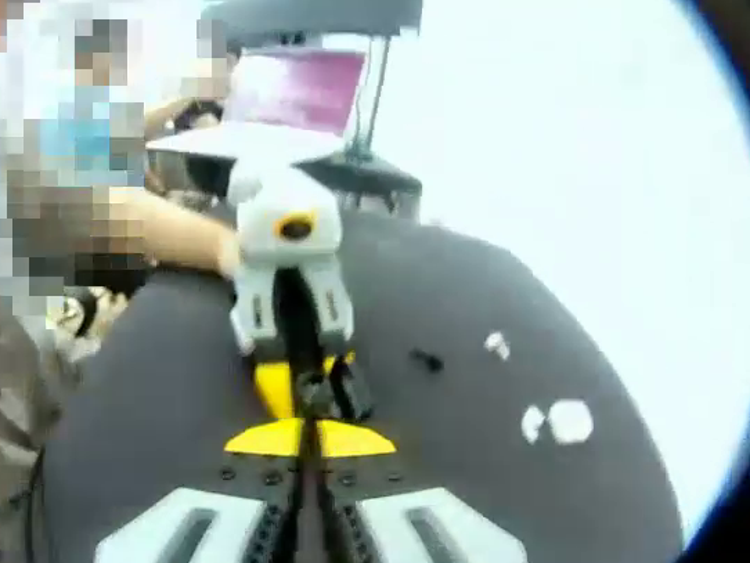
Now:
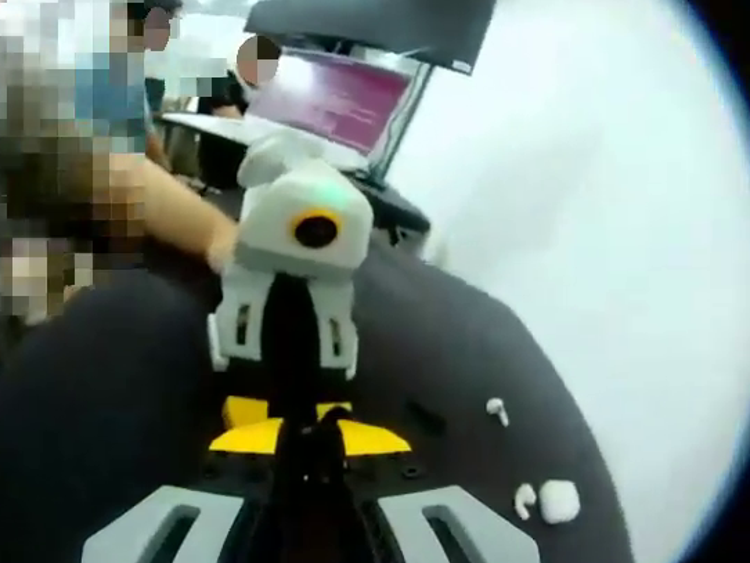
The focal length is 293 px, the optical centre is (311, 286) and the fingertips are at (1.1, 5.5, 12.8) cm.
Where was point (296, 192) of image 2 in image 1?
[274, 203]
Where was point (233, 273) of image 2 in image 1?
[242, 274]
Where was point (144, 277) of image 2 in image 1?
[168, 291]
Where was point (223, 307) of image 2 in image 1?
[240, 303]
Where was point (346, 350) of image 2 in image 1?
[342, 314]
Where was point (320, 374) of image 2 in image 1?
[324, 337]
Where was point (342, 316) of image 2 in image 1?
[335, 288]
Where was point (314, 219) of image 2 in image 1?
[292, 221]
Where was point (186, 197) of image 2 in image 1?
[185, 219]
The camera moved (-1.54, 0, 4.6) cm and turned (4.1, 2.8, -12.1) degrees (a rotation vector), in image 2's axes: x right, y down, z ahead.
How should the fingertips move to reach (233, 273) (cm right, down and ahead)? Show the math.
Match in image 1: (242, 274)
Lens distortion: small
Corrected for the turn = (242, 274) rotated by (-4.1, -2.8, 12.1) degrees = (229, 279)
Disparity in y = 279 − 273 = 6 px, too small to triangulate
Depth ≈ 17.1 cm
Right of the camera ≈ -4.7 cm
Down from the camera ≈ -0.8 cm
Offset = (right, down, depth) − fingertips = (-4.7, -0.8, 17.1) − (1.1, 5.5, 12.8) = (-5.8, -6.3, 4.3) cm
Between the fingers? no
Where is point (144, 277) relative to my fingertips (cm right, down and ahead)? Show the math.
Match in image 1: (168, 291)
Lens distortion: too large to triangulate
Depth ≈ 21.9 cm
Right of the camera ≈ -14.2 cm
Down from the camera ≈ -0.8 cm
Offset = (right, down, depth) − fingertips = (-14.2, -0.8, 21.9) − (1.1, 5.5, 12.8) = (-15.3, -6.3, 9.1) cm
Between the fingers? no
